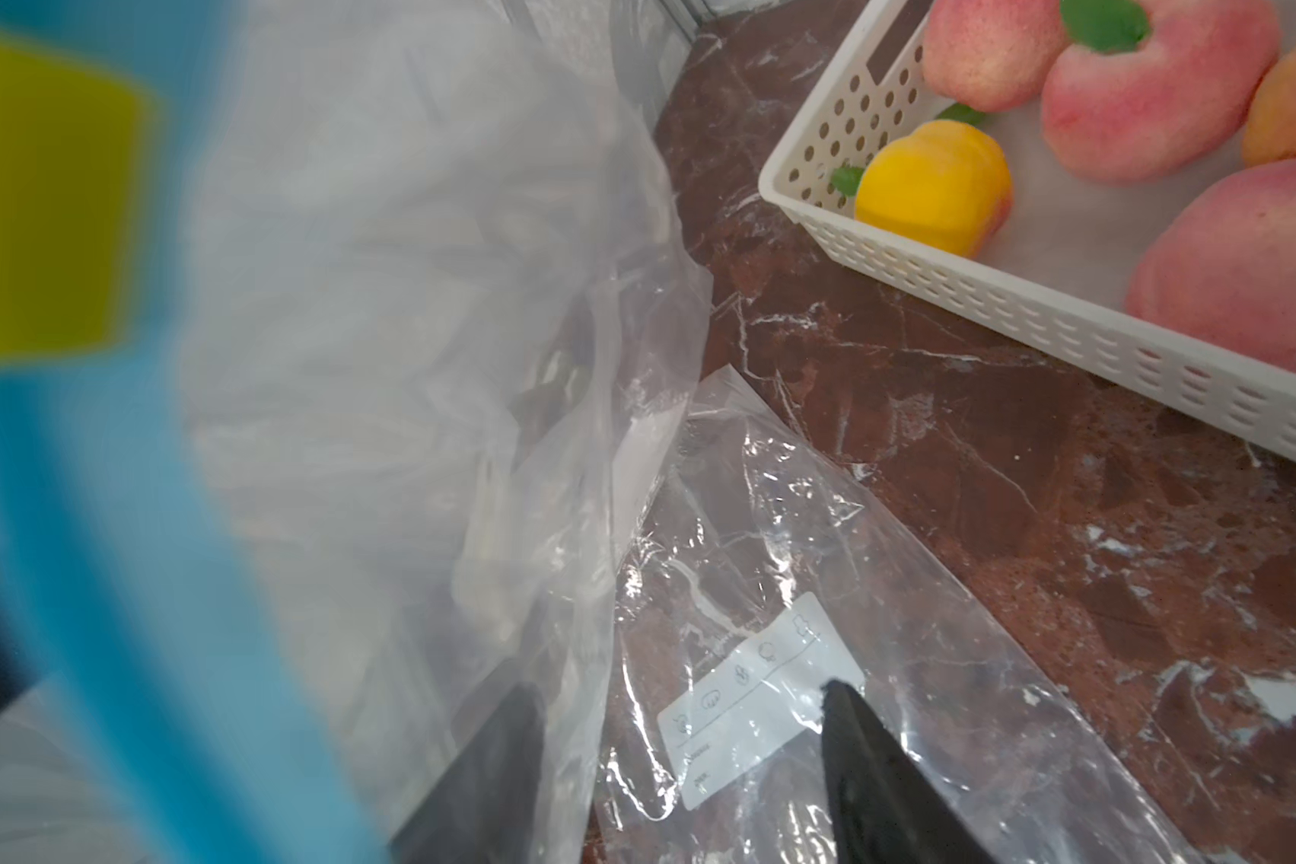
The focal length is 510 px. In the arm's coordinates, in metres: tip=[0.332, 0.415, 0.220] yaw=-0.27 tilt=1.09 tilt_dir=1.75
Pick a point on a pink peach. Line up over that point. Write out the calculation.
Pink peach: pixel (1147, 107)
Spot straight below the gripper: (963, 695)
Offset right in the picture ≈ 0.130 m
Offset up in the picture ≈ 0.205 m
Picture right, in the arm's axes = (cos(yaw), sin(yaw)) = (cos(-0.27), sin(-0.27)) = (0.964, -0.267)
Picture up, in the arm's axes = (-sin(yaw), cos(yaw)) = (0.267, 0.964)
Move = offset right × picture right + offset up × picture up = 0.130 × (0.964, -0.267) + 0.205 × (0.267, 0.964) = (0.180, 0.163) m
Goal = tip + move = (0.332, 0.415) + (0.180, 0.163) = (0.512, 0.578) m
Length of the move = √(0.180² + 0.163²) = 0.243 m
Lined up before moving (within 0.02 m)? 0.243 ≥ 0.02, so no
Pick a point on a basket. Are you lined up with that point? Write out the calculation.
Basket: pixel (843, 132)
Spot straight below the gripper: (963, 695)
Offset right in the picture ≈ 0.010 m (measured parallel to the ground, though from here the point appears left of the landing spot)
Offset up in the picture ≈ 0.291 m
Picture right, in the arm's axes = (cos(yaw), sin(yaw)) = (cos(-0.27), sin(-0.27)) = (0.964, -0.267)
Picture up, in the arm's axes = (-sin(yaw), cos(yaw)) = (0.267, 0.964)
Move = offset right × picture right + offset up × picture up = 0.010 × (0.964, -0.267) + 0.291 × (0.267, 0.964) = (0.087, 0.278) m
Goal = tip + move = (0.332, 0.415) + (0.087, 0.278) = (0.419, 0.693) m
Length of the move = √(0.087² + 0.278²) = 0.291 m
Lined up (within 0.02 m)? 0.291 ≥ 0.02, so no
